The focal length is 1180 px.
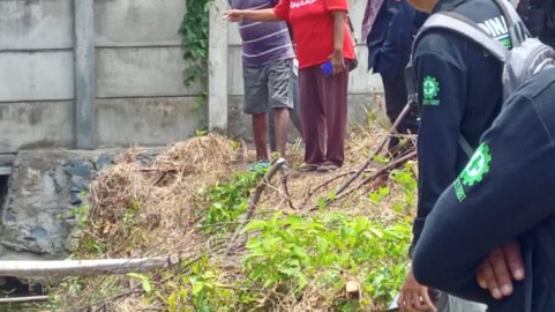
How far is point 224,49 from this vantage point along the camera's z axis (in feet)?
32.8

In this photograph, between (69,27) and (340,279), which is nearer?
(340,279)

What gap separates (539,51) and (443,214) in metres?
1.39

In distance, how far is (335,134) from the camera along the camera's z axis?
823 centimetres

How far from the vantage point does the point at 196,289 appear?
514cm

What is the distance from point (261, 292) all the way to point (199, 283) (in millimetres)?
285

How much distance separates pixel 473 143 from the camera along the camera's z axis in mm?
3549

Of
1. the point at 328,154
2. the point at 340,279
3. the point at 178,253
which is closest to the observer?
the point at 340,279

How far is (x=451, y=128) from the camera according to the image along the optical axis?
341 centimetres

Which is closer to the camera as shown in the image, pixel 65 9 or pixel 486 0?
pixel 486 0

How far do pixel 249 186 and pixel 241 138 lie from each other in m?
2.35

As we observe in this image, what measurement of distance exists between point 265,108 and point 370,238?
383 cm

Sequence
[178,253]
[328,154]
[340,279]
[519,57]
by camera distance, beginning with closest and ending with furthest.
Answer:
[519,57] → [340,279] → [178,253] → [328,154]

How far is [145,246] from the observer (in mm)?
7852

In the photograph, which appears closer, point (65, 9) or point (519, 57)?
point (519, 57)

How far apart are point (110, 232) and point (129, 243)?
44 cm

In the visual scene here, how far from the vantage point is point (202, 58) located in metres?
10.0

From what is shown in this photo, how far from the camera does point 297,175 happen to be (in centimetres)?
828

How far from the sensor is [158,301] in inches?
226

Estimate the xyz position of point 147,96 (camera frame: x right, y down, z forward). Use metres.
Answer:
(-1.11, -0.51, 10.04)

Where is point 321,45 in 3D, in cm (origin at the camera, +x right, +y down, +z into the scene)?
(30, -76, 813)

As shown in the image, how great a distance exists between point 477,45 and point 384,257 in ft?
5.71

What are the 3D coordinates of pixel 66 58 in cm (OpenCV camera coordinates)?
(-176, -81, 981)
